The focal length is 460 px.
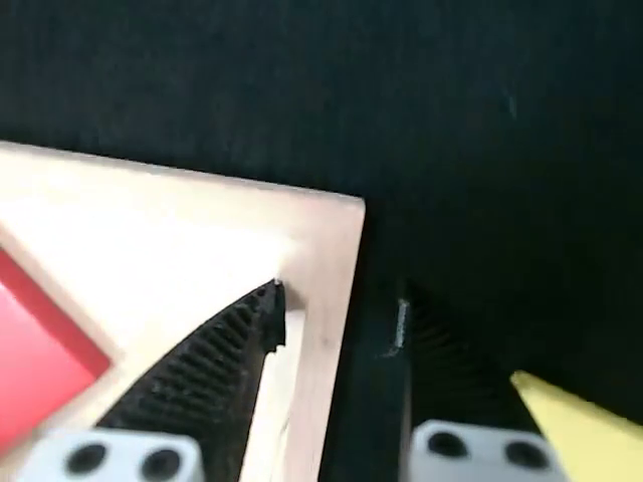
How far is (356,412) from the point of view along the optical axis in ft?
0.45

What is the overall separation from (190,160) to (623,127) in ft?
0.34

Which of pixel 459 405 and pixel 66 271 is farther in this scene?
pixel 66 271

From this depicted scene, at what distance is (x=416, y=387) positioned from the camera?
0.297 feet

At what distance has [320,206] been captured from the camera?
11.4cm

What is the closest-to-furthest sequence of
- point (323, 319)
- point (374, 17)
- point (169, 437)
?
point (169, 437) → point (374, 17) → point (323, 319)

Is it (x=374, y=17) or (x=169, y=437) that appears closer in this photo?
(x=169, y=437)

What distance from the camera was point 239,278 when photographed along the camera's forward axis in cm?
12.1

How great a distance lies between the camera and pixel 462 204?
0.12 metres

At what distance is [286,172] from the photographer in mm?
115

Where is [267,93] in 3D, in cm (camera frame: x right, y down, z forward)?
(-1.1, -3.3, 10.9)

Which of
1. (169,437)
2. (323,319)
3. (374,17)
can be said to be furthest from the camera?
(323,319)

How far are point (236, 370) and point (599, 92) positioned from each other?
102 millimetres

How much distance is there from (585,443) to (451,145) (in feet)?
0.30

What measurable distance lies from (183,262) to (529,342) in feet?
0.32

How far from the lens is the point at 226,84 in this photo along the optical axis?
109 mm

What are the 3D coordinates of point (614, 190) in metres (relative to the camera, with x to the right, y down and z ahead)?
(0.073, -0.011, 0.112)

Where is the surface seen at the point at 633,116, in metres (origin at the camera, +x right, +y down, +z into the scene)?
(0.074, -0.027, 0.107)

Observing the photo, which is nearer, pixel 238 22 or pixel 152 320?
pixel 238 22

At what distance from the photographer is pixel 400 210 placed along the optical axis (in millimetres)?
117

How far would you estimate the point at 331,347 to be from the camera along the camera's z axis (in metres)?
0.13

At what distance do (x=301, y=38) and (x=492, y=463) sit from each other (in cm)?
9.3

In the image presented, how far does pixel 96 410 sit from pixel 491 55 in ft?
0.48
